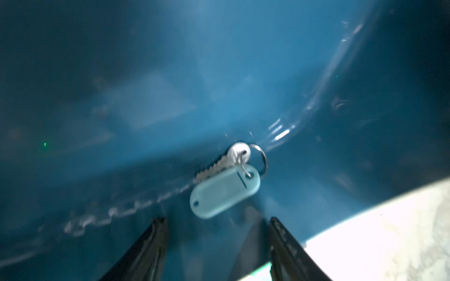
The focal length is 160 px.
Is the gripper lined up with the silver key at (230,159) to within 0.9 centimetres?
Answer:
no
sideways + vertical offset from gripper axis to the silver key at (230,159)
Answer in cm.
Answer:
right by 0.9, up by 2.0
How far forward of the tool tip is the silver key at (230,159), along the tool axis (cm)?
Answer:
3.6
